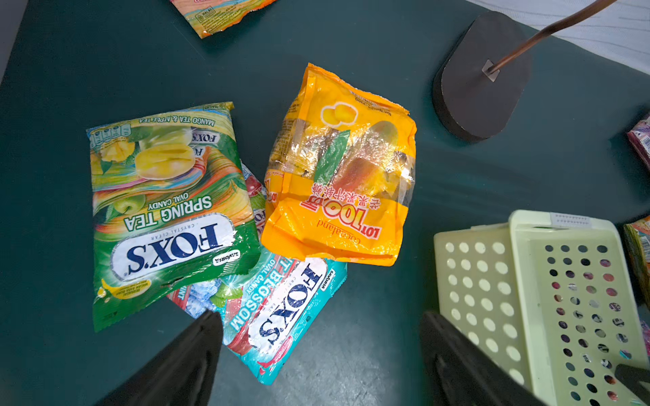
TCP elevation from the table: 0.15m
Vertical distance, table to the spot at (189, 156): 0.03m
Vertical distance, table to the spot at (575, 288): 0.06m
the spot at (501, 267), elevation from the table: 0.09m
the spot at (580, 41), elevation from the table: 0.00m
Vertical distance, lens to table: 0.25m
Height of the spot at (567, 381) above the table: 0.05m
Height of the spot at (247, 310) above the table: 0.02m
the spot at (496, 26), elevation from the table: 0.02m
